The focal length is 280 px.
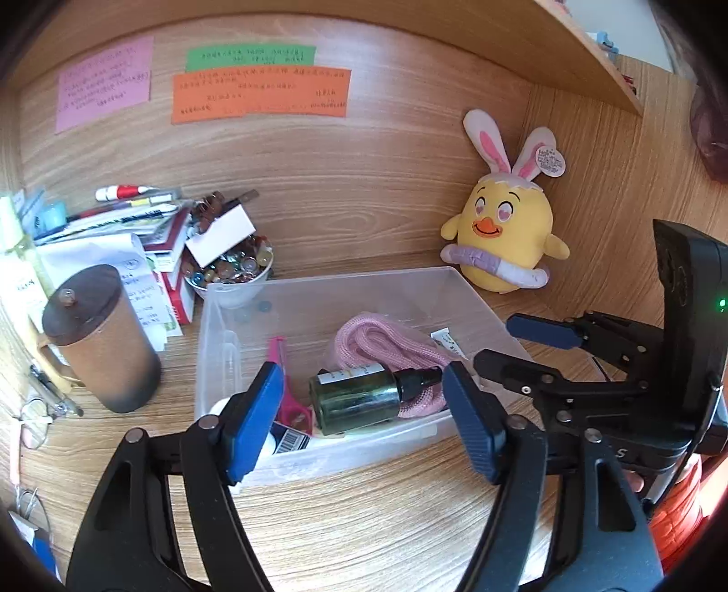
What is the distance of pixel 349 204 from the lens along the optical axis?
37.1 cm

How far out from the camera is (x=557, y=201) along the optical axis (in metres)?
0.347

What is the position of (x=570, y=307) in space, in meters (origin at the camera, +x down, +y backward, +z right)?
(0.021, -0.357, 0.328)

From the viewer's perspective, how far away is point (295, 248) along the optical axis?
0.378m

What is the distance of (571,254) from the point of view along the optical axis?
34.3 cm

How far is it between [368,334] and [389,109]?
0.918ft

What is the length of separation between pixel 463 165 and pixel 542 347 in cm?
29.9

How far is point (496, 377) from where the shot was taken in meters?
0.143

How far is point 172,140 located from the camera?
0.225 metres

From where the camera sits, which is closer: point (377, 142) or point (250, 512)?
point (250, 512)

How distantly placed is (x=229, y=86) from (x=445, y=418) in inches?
14.52

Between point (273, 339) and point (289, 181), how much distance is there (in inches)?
7.55

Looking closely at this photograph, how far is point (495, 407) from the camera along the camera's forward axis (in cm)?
8.1

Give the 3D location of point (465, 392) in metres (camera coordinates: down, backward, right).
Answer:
(0.035, -0.092, 0.037)

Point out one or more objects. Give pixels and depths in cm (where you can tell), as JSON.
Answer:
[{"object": "pink rope", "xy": [381, 341]}, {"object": "yellow plush chick", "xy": [505, 241], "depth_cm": 33.4}, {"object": "dark green bottle", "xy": [359, 401], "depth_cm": 16.6}, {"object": "brown lidded canister", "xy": [99, 336]}, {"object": "clear plastic bin", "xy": [318, 283]}]

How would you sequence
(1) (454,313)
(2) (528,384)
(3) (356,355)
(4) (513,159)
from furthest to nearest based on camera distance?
(4) (513,159)
(1) (454,313)
(3) (356,355)
(2) (528,384)

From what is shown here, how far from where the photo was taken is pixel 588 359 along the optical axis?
310 millimetres

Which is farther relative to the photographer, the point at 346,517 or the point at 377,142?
the point at 377,142
